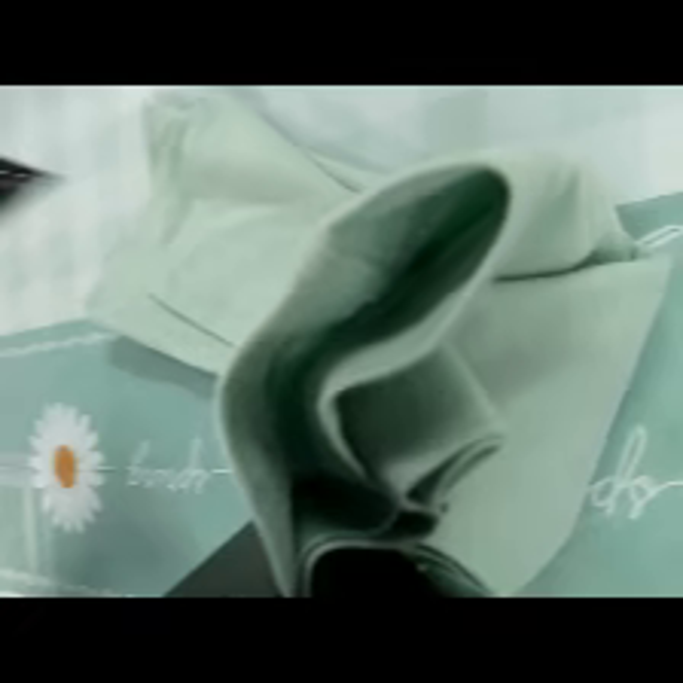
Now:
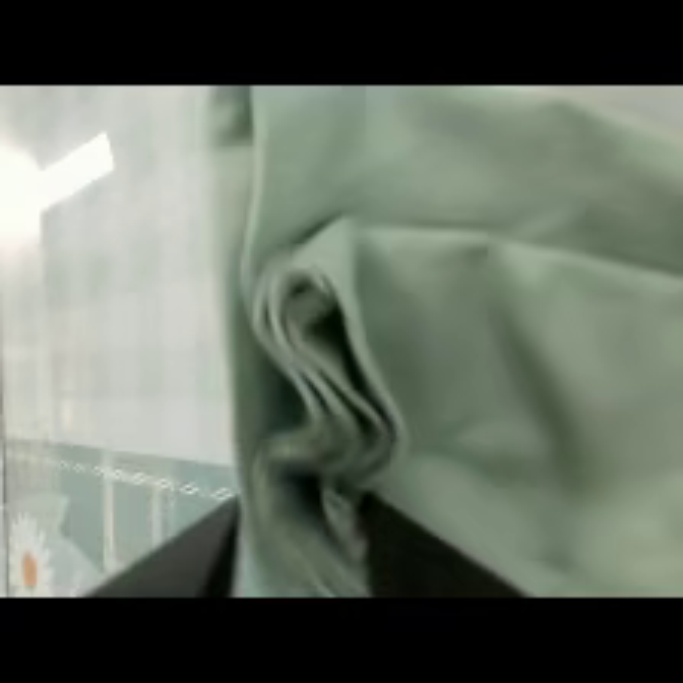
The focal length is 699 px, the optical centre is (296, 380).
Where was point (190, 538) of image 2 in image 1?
on the gripper
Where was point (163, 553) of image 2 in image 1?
on the gripper
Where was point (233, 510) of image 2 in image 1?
on the gripper
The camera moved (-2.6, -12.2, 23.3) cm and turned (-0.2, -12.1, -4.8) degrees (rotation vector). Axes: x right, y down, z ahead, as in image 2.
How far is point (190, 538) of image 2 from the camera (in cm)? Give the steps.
In image 1: it moves with the camera, so can't triangulate
Depth by eye: about 15.9 cm
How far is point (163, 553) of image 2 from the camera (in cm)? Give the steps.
In image 1: it moves with the camera, so can't triangulate
Depth by eye: about 15.0 cm
